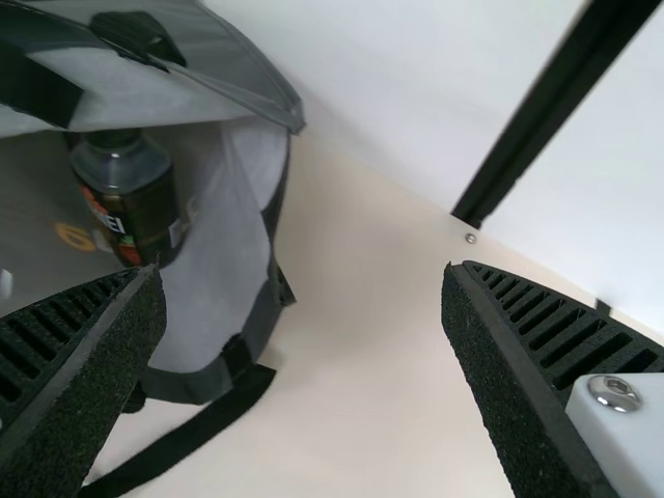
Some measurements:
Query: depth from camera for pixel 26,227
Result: It's 35.5 centimeters away.
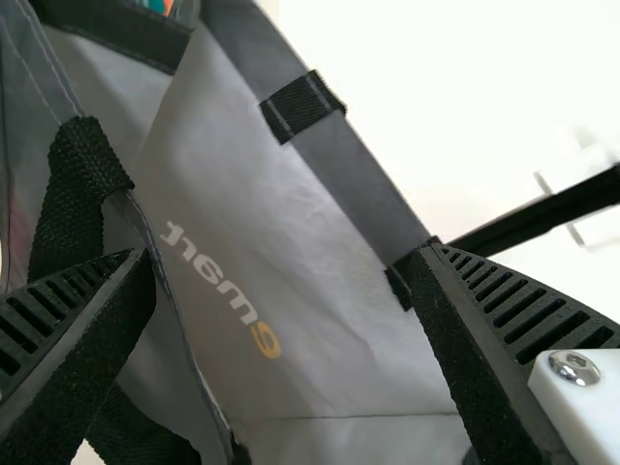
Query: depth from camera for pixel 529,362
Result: It's 6.9 centimeters away.
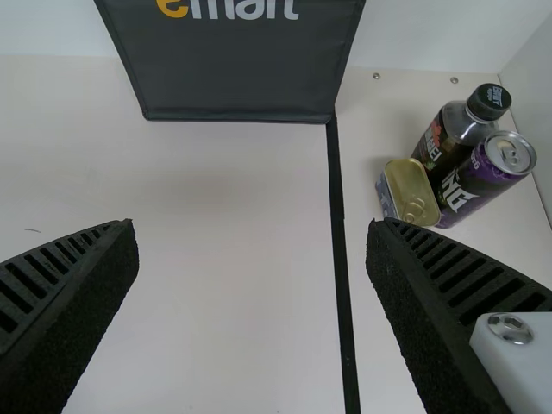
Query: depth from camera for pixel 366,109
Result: It's 55.8 centimeters away.
